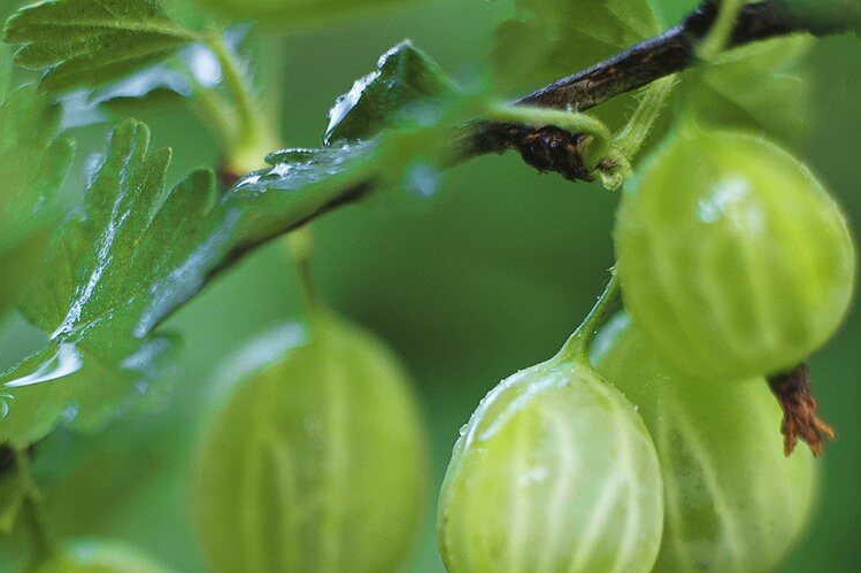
The distance between the lens and the leaf stem at (243,111) is 16.5cm.
The distance separating the leaf stem at (243,111) and the surface at (92,343) is roughly 4.4cm.
Looking through the camera, the green gooseberry at (547,510) is about 12.6cm away.
In camera coordinates, the green leaf at (168,264) has a depth of 13.0cm.
The distance between the lens and the surface at (855,60) is 13.0cm.
Measured point to point, the green gooseberry at (547,510) and the surface at (104,278) are 3.5cm apart.
Seen from the camera, the surface at (92,343) lies at a depth of 12.8cm.
Looking through the camera, the surface at (627,511) is about 12.7cm away.
